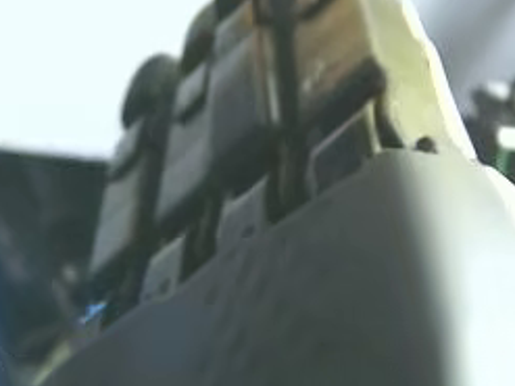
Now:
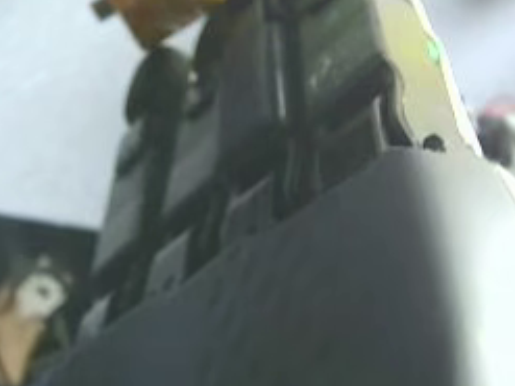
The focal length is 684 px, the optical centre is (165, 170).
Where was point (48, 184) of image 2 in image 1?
[68, 116]
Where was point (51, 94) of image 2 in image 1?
[54, 19]
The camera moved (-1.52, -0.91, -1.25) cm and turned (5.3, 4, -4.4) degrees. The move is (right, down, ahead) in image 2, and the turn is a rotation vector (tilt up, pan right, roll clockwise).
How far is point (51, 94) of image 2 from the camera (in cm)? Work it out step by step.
Same point in image 1: (54, 19)
Lens distortion: small
Corrected for the turn = (54, 19) rotated by (-5.3, -4, 4.4) degrees = (16, 73)
Disparity in x = 16 - 51 = -35 px
Pixels from centre = 16 - 165 = -149 px
Depth = (focal length * move right - pixels from centre * move ahead) / disparity = (684 * (-1.52) - (-149) * (-1.25)) / (-35) = (-1039.68 - 186.25) / (-35) = -1225.93 / (-35) = 35.0 cm
